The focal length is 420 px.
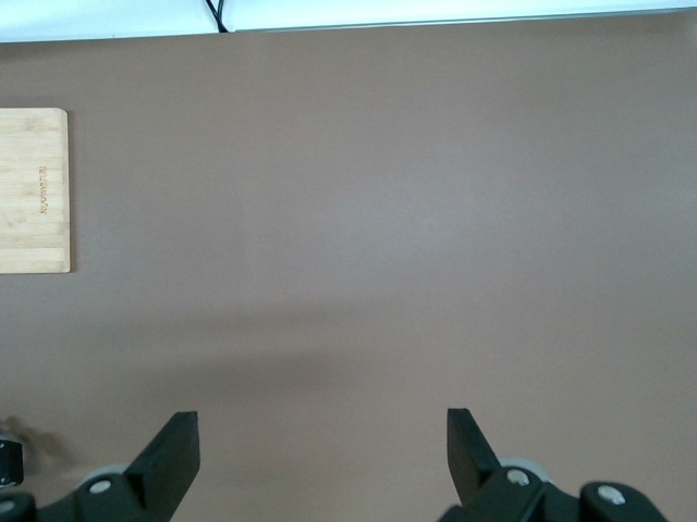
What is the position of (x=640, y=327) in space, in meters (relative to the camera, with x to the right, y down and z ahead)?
(0.430, 0.097, 0.620)

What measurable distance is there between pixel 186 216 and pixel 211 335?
7.05 inches

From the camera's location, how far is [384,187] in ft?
2.031

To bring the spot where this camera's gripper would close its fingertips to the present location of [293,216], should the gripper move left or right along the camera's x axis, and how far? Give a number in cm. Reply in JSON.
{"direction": "left", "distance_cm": 7.4}

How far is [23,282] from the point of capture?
62.0 cm

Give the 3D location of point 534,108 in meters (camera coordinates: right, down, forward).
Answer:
(0.270, -0.228, 0.617)

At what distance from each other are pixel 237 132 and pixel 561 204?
1.604 feet

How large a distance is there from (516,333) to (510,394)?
0.299 feet

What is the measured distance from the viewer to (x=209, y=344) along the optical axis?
0.622 metres

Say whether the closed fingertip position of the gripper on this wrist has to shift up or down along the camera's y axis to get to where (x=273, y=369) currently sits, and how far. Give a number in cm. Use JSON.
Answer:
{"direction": "down", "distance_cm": 9.8}

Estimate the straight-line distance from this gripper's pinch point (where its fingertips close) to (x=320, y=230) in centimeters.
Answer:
47.0

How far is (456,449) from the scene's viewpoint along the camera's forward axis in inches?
5.40

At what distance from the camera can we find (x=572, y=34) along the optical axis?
2.020ft

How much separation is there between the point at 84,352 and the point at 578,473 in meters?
0.759

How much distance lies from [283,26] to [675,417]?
2.694ft

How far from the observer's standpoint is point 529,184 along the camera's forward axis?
61.9 centimetres

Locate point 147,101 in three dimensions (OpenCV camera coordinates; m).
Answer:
(-0.301, -0.239, 0.618)

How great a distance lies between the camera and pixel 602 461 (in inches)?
24.52

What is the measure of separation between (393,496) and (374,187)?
0.460m

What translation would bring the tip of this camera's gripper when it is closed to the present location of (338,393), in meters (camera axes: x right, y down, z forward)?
(-0.009, 0.133, 0.459)

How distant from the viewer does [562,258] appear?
2.032 feet

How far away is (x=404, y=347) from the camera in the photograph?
621 mm
